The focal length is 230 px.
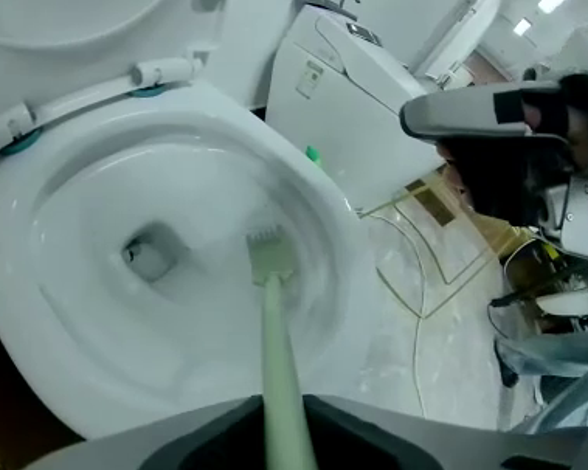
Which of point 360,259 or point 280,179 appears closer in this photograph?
point 360,259

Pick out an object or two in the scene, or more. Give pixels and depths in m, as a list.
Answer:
- pale green toilet brush (276,329): 0.125 m

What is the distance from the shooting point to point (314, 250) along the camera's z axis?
0.953 ft

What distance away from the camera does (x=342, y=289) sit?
0.23 metres

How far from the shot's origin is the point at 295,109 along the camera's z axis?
2.390 feet

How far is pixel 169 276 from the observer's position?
1.198 ft

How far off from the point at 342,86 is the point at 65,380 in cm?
76.4

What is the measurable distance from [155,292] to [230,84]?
2.281 ft

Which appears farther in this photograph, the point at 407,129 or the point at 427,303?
the point at 427,303

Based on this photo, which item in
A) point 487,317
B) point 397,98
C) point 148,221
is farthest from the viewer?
point 487,317

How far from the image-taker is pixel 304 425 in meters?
0.08

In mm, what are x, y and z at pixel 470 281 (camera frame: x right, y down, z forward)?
(934, 206, 1070)

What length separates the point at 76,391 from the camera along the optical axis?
9.2 centimetres

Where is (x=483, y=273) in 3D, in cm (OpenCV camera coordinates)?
(111.7, 17.9, 117.8)

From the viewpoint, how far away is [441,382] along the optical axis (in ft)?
2.23

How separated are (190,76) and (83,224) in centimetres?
23.7

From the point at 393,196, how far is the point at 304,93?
454 millimetres

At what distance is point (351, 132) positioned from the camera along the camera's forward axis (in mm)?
671
